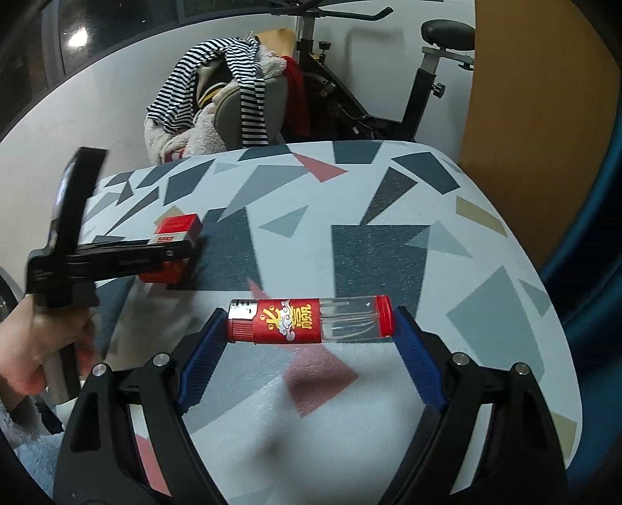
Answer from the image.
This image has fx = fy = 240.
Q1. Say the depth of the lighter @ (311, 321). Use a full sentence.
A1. Measured from the camera, the lighter @ (311, 321) is 10.1 cm away.

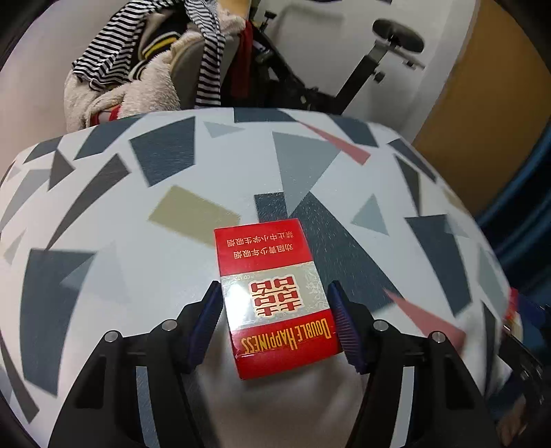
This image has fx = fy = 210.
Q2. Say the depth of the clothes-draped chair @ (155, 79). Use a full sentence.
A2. Measured from the camera, the clothes-draped chair @ (155, 79) is 32.4 cm away.

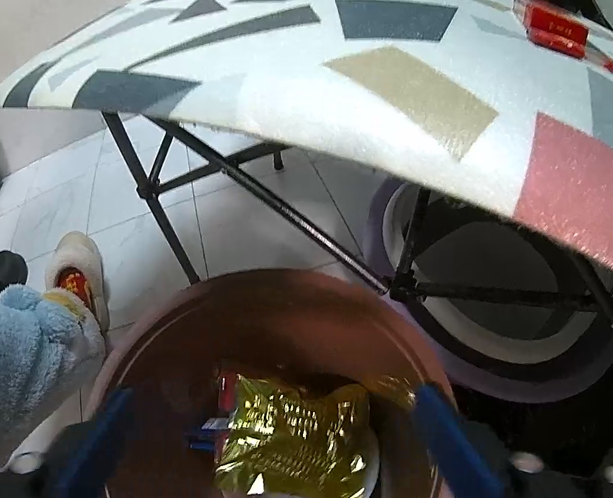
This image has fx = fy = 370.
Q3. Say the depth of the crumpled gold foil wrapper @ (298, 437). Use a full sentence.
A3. Measured from the camera, the crumpled gold foil wrapper @ (298, 437) is 28.3 cm away.

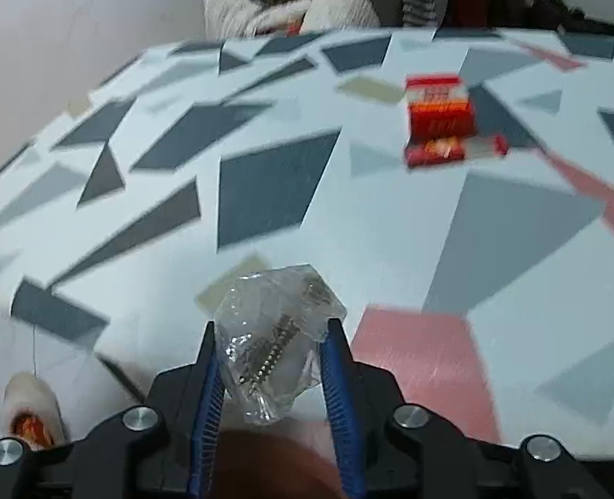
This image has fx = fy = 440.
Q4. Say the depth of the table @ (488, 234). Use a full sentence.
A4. Measured from the camera, the table @ (488, 234) is 26.5 cm away.

